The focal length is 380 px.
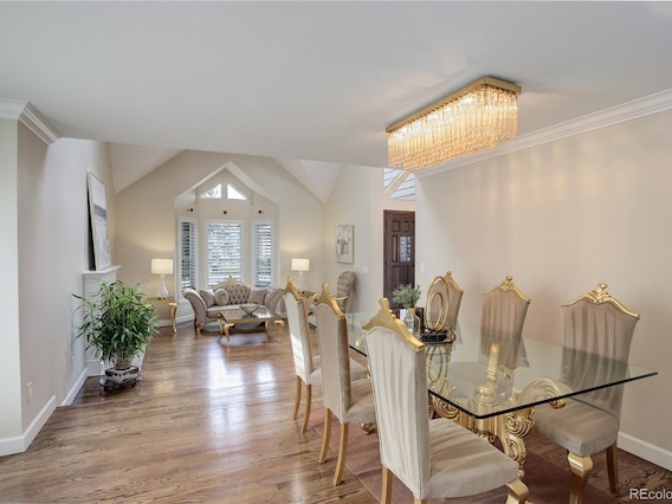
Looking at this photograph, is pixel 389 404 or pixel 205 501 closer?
pixel 389 404

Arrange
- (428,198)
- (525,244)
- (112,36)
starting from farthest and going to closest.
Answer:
(428,198)
(525,244)
(112,36)

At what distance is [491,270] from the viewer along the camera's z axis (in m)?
3.78

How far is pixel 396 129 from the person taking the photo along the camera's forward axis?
2947 mm

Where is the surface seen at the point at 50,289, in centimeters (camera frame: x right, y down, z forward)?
(-238, 31, 313)

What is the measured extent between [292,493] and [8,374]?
208 centimetres

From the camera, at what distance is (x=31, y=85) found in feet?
7.34

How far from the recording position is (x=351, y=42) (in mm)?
1783

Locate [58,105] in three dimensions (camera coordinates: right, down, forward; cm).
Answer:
(-189, -99, 256)

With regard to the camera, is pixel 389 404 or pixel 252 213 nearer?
pixel 389 404

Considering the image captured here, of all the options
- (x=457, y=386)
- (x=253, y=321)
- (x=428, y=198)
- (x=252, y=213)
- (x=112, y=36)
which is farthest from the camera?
(x=252, y=213)

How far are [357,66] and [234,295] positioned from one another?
591cm

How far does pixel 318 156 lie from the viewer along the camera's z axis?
166 inches

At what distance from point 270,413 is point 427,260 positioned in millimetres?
2539

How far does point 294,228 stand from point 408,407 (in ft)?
22.2

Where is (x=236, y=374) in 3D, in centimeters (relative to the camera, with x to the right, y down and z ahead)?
(-115, 141, 439)

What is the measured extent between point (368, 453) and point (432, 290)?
170 cm

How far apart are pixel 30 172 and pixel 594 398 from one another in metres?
4.08

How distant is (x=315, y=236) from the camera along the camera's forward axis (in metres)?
8.35

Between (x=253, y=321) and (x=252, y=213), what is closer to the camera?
(x=253, y=321)

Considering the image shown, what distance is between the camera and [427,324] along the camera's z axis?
298cm

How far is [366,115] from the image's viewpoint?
2.84m

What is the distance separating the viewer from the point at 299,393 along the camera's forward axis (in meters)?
3.21
